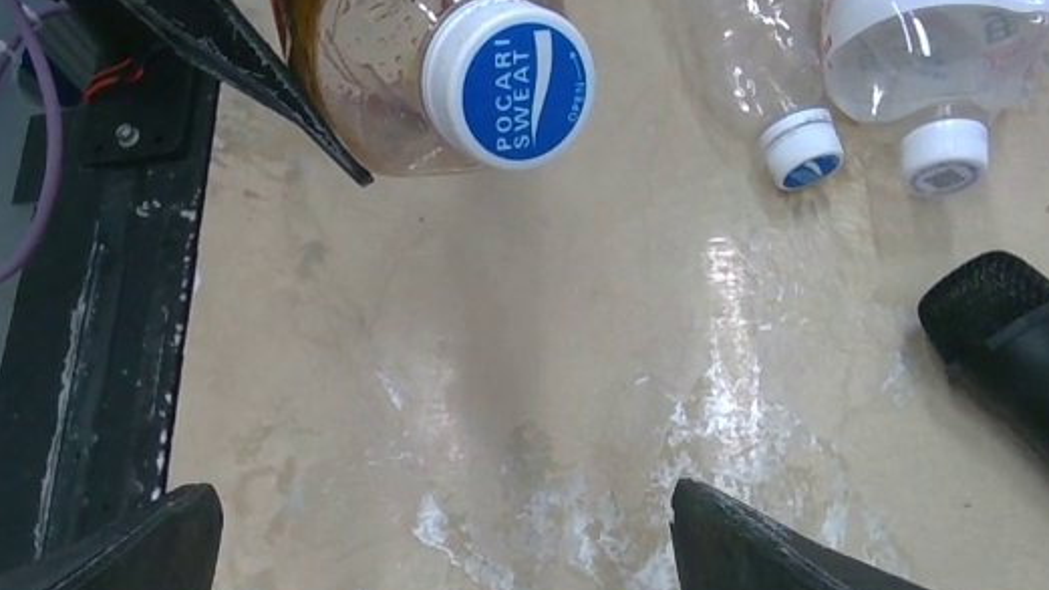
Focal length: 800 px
(1) From the camera's view, does putting your hand on the right side of the bottle seen at (941,11) and pushing move the bottle seen at (941,11) toward the white cap seen at (506,83)?
Solution: yes
(2) Suppose a robot labels objects in order along a horizontal pass, and the bottle seen at (941,11) gets a later label than the white cap seen at (506,83). Did it start at the left or right?
Solution: left
(3) If someone wrongly assumed the white cap seen at (506,83) and the bottle seen at (941,11) were equally far from the camera, would they underestimate or overestimate how big the bottle seen at (941,11) is compared with the white cap seen at (506,83)?
Solution: underestimate
